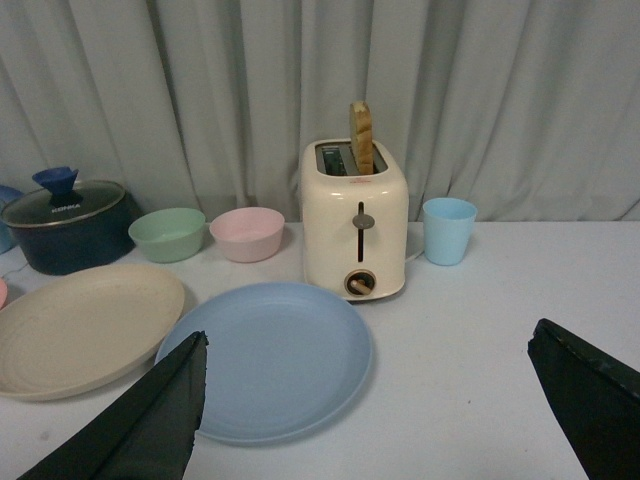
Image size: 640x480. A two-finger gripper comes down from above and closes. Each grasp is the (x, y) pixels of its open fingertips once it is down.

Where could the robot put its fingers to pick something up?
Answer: [[416, 220], [478, 229]]

